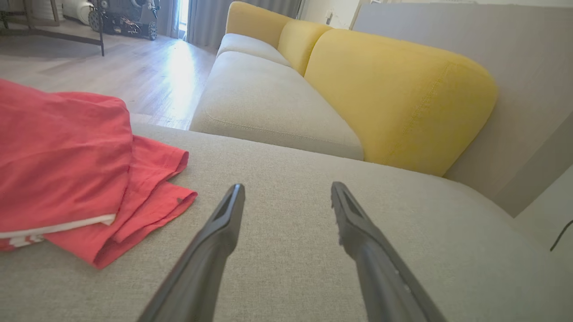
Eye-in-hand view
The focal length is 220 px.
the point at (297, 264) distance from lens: 24.3 centimeters.
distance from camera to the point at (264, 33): 249.4 centimeters.
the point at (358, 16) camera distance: 161.0 centimeters.
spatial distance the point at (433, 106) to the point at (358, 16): 139.0 centimeters.
